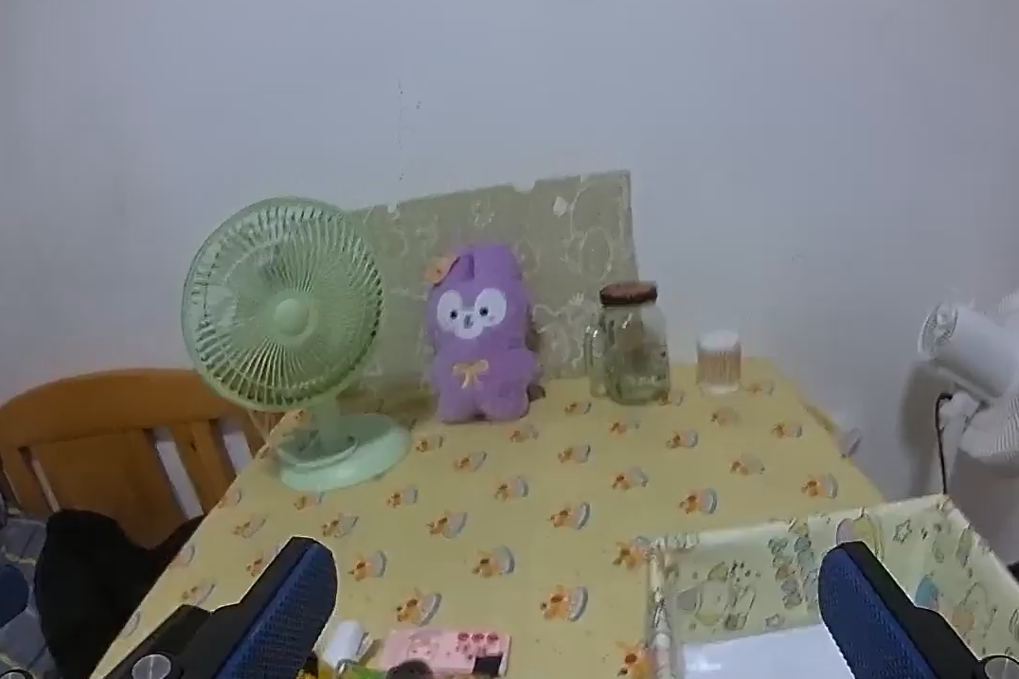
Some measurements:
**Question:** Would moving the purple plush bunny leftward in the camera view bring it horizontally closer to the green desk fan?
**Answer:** Yes

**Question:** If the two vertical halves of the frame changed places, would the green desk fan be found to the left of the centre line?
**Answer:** No

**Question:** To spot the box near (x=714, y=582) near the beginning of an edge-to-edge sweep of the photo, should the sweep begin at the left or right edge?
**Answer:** Right

